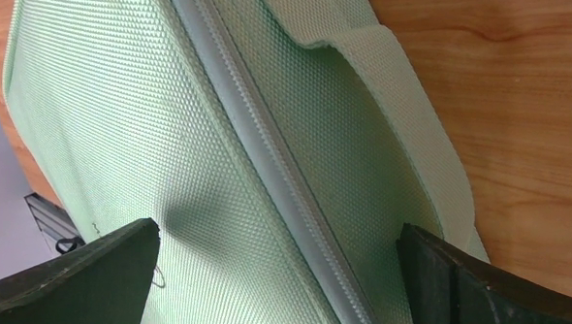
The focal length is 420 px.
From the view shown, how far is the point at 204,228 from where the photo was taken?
5.72 inches

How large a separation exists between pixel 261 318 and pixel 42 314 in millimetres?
79

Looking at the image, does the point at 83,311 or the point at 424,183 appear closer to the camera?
the point at 83,311

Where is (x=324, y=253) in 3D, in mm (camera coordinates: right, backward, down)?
(11, -119, 26)

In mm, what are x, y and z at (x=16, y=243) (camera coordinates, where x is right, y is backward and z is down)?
(-514, -792, 155)

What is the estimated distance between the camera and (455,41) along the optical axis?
16.1cm

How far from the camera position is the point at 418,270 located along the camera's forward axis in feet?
0.398

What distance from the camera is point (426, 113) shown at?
5.83 inches

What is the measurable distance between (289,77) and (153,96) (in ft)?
0.145

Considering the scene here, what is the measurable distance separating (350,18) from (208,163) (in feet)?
0.269

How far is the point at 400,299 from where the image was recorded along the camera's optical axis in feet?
0.443

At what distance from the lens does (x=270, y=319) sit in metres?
0.141

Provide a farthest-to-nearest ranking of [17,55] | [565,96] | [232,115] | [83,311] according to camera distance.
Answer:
[17,55] > [565,96] > [232,115] > [83,311]

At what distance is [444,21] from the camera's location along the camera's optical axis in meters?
0.160

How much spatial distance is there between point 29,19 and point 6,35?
390 millimetres

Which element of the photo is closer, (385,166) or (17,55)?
(385,166)

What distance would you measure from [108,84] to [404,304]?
129 millimetres

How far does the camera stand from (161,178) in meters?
0.151

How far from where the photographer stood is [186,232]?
154 millimetres

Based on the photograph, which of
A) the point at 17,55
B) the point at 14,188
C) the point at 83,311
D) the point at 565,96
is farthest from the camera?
the point at 14,188

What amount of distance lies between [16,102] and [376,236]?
0.213m

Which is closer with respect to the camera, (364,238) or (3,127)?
(364,238)

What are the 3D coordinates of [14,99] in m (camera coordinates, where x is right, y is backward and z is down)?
(-0.152, -0.236, -0.035)
